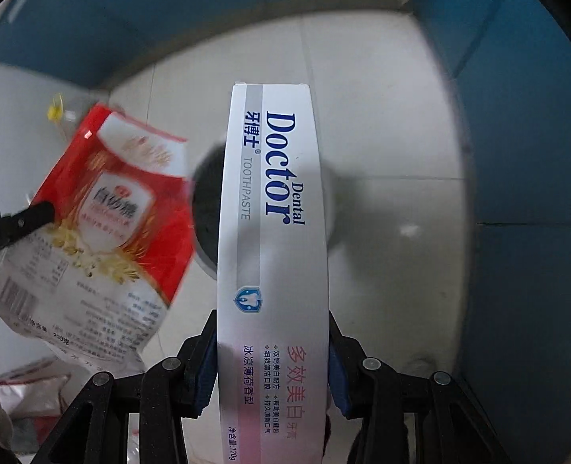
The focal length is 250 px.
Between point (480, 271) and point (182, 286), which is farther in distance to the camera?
point (182, 286)

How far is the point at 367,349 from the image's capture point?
0.55m

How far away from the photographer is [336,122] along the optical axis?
55.8 cm

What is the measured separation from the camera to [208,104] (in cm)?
64.9

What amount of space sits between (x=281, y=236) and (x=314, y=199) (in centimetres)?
2.2

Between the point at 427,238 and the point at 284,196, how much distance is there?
1.732 feet

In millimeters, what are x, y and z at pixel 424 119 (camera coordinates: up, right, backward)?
(287, 350, -497)

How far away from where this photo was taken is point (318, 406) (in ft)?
0.28

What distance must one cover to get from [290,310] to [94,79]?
1.17 m

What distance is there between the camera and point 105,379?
0.06 meters

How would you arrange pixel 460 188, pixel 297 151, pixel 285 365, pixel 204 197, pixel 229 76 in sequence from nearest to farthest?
pixel 285 365 < pixel 297 151 < pixel 204 197 < pixel 460 188 < pixel 229 76

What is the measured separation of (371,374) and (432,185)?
1.852 feet

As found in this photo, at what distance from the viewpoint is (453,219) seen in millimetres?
491

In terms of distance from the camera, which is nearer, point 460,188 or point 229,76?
point 460,188

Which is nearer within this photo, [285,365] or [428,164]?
[285,365]

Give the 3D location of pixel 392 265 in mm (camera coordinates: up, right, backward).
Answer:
(-73, 253, -536)

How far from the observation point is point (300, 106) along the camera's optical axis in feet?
0.40

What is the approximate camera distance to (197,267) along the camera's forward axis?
66.9 cm

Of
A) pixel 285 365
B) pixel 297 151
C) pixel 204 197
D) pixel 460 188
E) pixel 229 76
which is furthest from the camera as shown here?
pixel 229 76

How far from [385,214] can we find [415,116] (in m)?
0.27

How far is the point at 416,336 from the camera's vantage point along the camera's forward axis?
51.9 cm

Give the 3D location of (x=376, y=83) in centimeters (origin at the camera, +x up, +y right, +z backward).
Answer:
(39.1, 23.9, -52.4)

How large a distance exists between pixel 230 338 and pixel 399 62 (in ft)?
2.42
